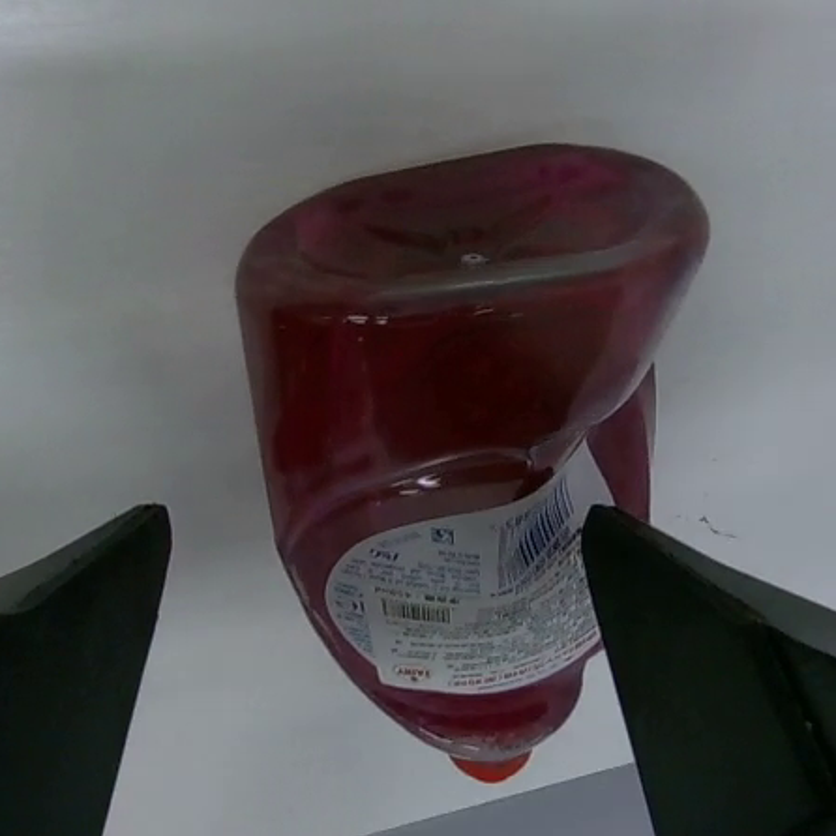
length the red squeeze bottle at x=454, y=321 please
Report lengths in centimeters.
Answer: It's 13.4 cm long.
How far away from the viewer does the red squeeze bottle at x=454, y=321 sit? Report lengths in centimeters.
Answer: It's 10.8 cm away.
